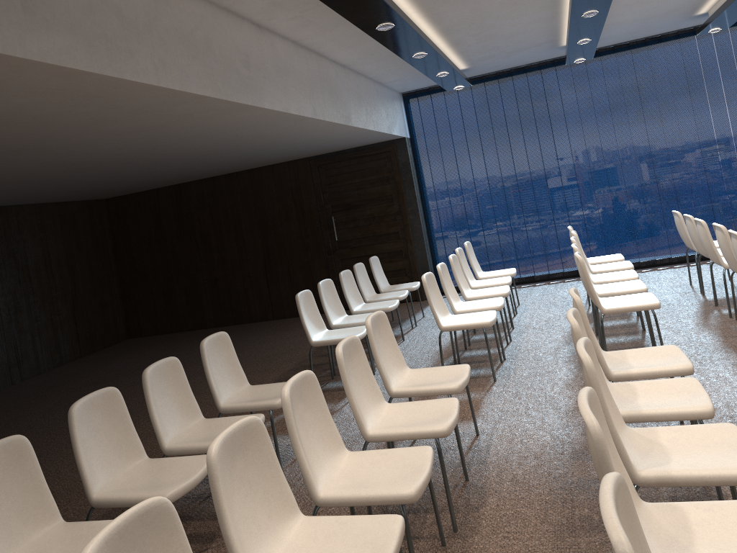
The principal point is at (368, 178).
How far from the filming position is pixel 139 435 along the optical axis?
17.5ft

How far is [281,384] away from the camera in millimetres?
4346

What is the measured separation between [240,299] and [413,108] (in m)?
4.18

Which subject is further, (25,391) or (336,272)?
(336,272)

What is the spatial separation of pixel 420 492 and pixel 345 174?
743 cm

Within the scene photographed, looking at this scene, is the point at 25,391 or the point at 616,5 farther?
the point at 25,391

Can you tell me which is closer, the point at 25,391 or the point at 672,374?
the point at 672,374

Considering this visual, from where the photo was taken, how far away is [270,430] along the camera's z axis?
4.86 meters

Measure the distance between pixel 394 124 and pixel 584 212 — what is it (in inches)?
117

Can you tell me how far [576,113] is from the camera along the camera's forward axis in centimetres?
899

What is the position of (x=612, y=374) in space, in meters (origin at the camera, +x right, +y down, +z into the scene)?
(1.30, 1.04, 3.36)

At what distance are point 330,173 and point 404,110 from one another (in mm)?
1509

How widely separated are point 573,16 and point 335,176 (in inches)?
197

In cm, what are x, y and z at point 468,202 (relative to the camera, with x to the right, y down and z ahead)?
(149, 35, 943)

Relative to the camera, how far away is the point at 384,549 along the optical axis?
2086 mm

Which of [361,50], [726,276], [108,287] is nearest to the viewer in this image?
[361,50]

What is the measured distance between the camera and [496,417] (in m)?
4.30

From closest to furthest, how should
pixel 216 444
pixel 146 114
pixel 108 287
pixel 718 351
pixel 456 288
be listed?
pixel 216 444 → pixel 146 114 → pixel 718 351 → pixel 456 288 → pixel 108 287

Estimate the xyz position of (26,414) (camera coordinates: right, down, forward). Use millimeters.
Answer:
(-3676, 2532, 6789)

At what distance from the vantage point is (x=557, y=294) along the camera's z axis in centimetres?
815

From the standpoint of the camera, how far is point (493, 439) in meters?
3.95

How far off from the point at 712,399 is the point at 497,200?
546cm

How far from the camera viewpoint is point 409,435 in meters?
3.06
